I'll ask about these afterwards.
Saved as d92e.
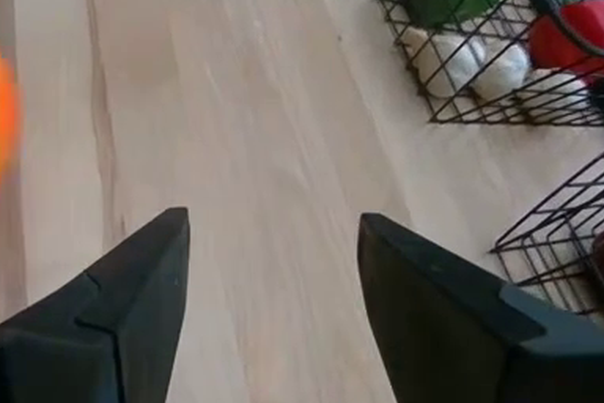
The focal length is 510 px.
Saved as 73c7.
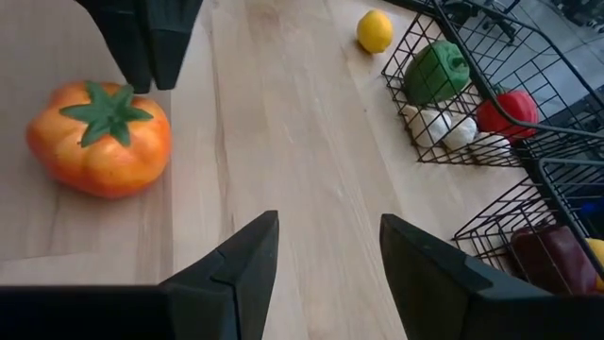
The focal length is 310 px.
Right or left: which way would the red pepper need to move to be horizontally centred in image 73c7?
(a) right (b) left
b
